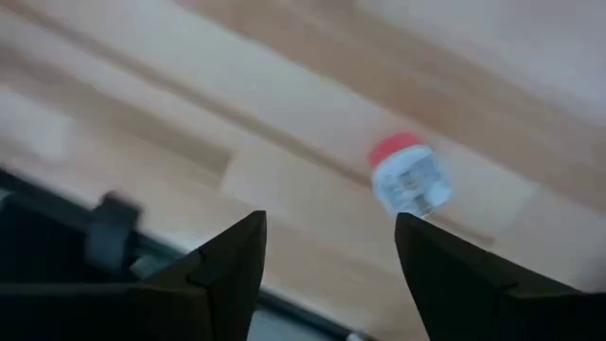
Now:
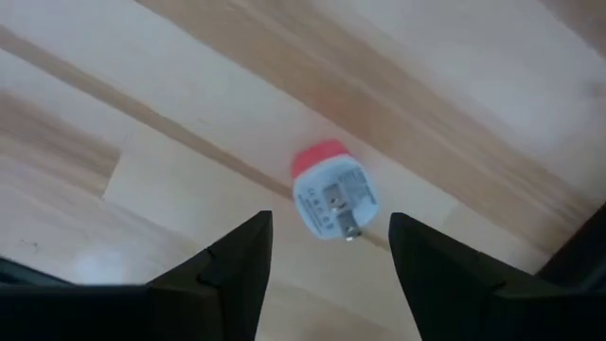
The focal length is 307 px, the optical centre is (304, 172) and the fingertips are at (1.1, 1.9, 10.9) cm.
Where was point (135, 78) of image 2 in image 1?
[242, 96]
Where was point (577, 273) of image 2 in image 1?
out of view
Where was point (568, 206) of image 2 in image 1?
out of view
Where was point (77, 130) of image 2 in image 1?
[200, 140]
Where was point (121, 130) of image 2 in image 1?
[231, 138]
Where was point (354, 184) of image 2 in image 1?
[426, 171]
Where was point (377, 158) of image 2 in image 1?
[449, 147]
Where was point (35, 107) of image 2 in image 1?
[174, 124]
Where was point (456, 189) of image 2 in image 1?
[529, 172]
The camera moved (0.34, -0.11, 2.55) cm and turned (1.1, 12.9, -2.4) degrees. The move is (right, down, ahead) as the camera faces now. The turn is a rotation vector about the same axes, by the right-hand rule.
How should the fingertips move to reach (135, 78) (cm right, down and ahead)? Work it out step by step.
In image 1: (242, 96)
Lens distortion: small
Without the rotation = (242, 96) rotated by (-1.1, -12.9, 2.4) degrees = (169, 93)
Parallax in x = 169 − 135 = 34 px
Pixels from centre = 169 − 304 = -135 px
Depth = (focal length × move right − pixels from centre × move ahead) ÷ parallax = (307 × 0.34 − (-135) × 2.55) ÷ 34 = (104.38 − (-344.25)) ÷ 34 = 448.63 ÷ 34 = 13.2 cm
Right of the camera = (x − centre x) × depth ÷ focal length = (135 − 304) × 13.2 ÷ 307 = -7.3 cm
Down from the camera = (y − centre y) × depth ÷ focal length = (78 − 172) × 13.2 ÷ 307 = -4.0 cm
Offset = (right, down, depth) − fingertips = (-7.3, -4.0, 13.2) − (1.1, 1.9, 10.9) = (-8.4, -5.9, 2.3) cm
Would the fingertips close on that exact spot? no
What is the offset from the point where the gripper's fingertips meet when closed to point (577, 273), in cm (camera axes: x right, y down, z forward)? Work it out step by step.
In image 1: out of view, so can't triangulate
Estimated depth ≈ 16.8 cm
Right of the camera ≈ 15.1 cm
Down from the camera ≈ 5.5 cm
Offset = (right, down, depth) − fingertips = (15.1, 5.5, 16.8) − (1.1, 1.9, 10.9) = (14.0, 3.6, 5.9) cm
Would the fingertips close on that exact spot? no
